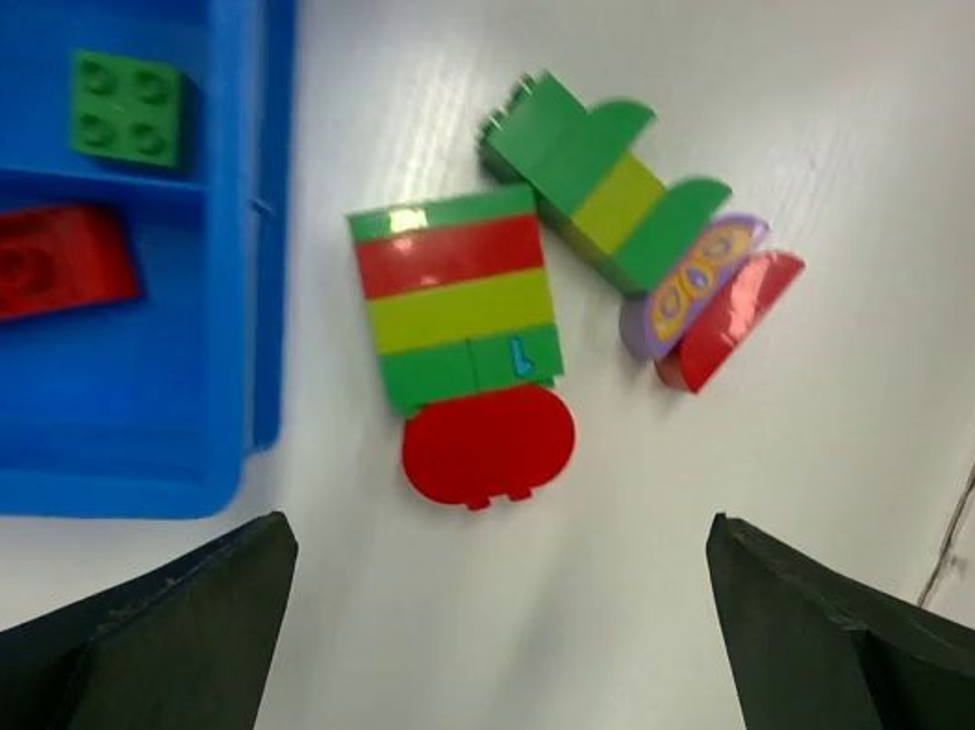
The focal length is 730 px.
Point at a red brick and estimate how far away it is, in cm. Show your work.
Pixel: (34, 260)
Edges: (23, 211), (41, 313)
Apparent size = √((41 − 23)² + (313 − 211)²) = 104 px
Physical size ≈ 3.2 cm
Distance = focal length × physical size ÷ apparent size = 730 × 3.2 ÷ 104 = 22.5 cm
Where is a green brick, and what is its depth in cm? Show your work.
Pixel: (126, 108)
Edges: (70, 109), (181, 112)
Apparent size = √((181 − 70)² + (112 − 109)²) = 111 px
Physical size ≈ 3.4 cm
Distance = focal length × physical size ÷ apparent size = 730 × 3.4 ÷ 111 = 22.4 cm
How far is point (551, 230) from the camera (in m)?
0.281
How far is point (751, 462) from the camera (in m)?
0.308
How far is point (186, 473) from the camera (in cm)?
20.5
